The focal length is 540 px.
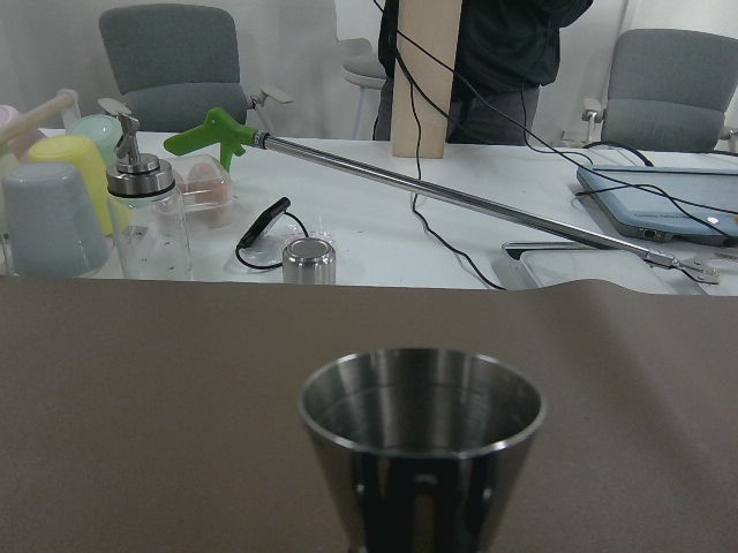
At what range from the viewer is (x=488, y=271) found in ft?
2.142

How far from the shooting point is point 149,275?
0.457 m

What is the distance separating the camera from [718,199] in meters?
0.801

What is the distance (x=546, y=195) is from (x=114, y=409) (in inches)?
29.02

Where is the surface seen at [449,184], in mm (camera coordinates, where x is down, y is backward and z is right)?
(-156, -882, 131)

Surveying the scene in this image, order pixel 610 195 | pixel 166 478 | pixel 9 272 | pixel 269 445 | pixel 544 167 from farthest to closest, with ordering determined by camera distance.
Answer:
1. pixel 544 167
2. pixel 610 195
3. pixel 9 272
4. pixel 269 445
5. pixel 166 478

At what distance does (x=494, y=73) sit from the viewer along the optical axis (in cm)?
127.2

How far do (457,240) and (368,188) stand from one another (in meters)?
0.204

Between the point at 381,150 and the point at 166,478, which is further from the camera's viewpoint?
the point at 381,150

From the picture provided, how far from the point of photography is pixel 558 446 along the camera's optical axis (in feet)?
0.954

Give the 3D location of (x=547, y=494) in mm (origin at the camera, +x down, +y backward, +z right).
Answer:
(106, -264, 88)

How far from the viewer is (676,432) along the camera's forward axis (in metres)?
0.303

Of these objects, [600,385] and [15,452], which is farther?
[600,385]

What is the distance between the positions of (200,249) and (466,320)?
39.6 cm

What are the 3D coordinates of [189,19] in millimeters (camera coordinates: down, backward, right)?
(-863, -1771, -595)

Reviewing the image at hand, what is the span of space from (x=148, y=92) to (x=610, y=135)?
1692 mm

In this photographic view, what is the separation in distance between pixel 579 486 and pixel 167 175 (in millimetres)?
371

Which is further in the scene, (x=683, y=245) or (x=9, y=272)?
(x=683, y=245)

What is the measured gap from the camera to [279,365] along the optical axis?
335 mm

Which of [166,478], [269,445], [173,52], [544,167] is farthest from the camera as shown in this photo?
[173,52]

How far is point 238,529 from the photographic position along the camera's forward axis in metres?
0.241

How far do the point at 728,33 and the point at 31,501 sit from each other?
108.08 inches

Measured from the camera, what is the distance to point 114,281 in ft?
1.326
